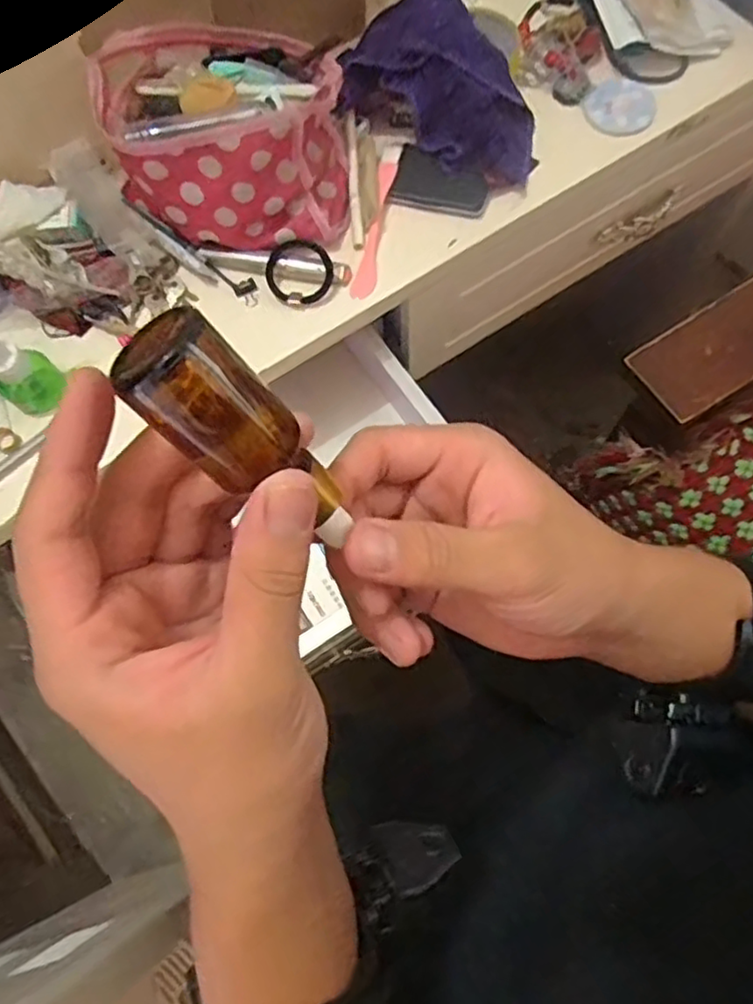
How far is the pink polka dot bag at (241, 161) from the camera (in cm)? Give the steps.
Endpoints: (98, 125), (340, 125)
Actual size ~ 19.7 cm
Apparent size = 340 - 98 = 242 px
Focal length ~ 670 px
Depth = focal length * actual size / apparent size = 670 * 19.7 / 242 = 54.5 cm
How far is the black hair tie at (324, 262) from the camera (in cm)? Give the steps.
Endpoints: (264, 273), (334, 273)
Actual size ~ 5.6 cm
Apparent size = 334 - 264 = 70 px
Depth = focal length * actual size / apparent size = 670 * 5.6 / 70 = 53.6 cm
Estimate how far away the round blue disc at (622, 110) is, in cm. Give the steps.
Endpoints: (581, 107), (656, 107)
Actual size ~ 6.7 cm
Apparent size = 656 - 581 = 75 px
Depth = focal length * actual size / apparent size = 670 * 6.7 / 75 = 59.9 cm
